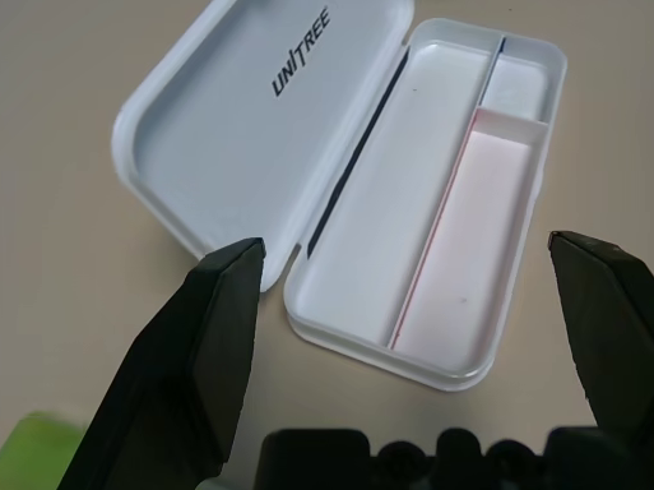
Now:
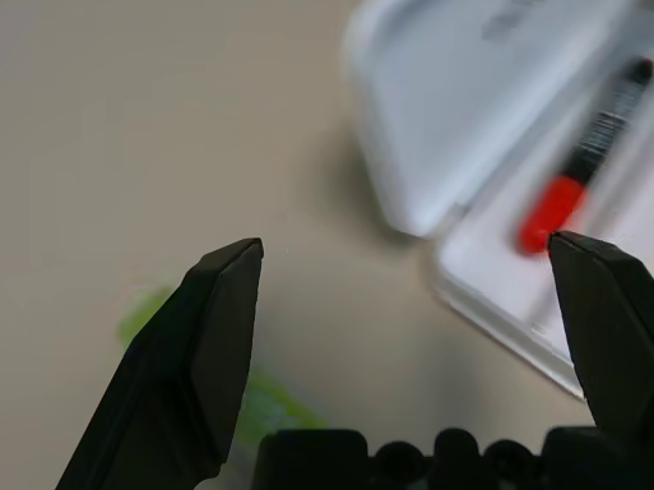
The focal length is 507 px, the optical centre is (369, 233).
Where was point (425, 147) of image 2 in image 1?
[236, 214]
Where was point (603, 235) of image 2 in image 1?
[436, 238]
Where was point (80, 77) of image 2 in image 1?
out of view
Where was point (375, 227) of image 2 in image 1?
hidden
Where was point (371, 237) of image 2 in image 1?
hidden
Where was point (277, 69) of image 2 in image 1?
[91, 160]
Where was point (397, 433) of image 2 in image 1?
hidden
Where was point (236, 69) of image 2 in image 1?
[48, 171]
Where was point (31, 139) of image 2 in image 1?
out of view
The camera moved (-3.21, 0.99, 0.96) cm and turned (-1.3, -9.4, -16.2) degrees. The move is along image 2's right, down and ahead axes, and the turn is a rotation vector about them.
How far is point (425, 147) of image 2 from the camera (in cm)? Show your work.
Same point in image 1: (236, 214)
Lens distortion: small
Corrected for the turn = (236, 214) rotated by (1.3, 9.4, 16.2) degrees = (333, 179)
Parallax in x = 333 - 425 = -92 px
Pixels from centre = 333 - 369 = -36 px
Depth = (focal length * move right - pixels from centre * move ahead) / parallax = (507 * (-3.21) - (-36) * 0.96) / (-92) = (-1627.47 - (-34.56)) / (-92) = -1592.91 / (-92) = 17.3 cm
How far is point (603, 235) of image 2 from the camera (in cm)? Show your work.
Same point in image 1: (436, 238)
Lens distortion: small
Corrected for the turn = (436, 238) rotated by (1.3, 9.4, 16.2) degrees = (520, 258)
Parallax in x = 520 - 603 = -83 px
Pixels from centre = 520 - 369 = 151 px
Depth = (focal length * move right - pixels from centre * move ahead) / parallax = (507 * (-3.21) - 151 * 0.96) / (-83) = (-1627.47 - 144.96) / (-83) = -1772.43 / (-83) = 21.4 cm
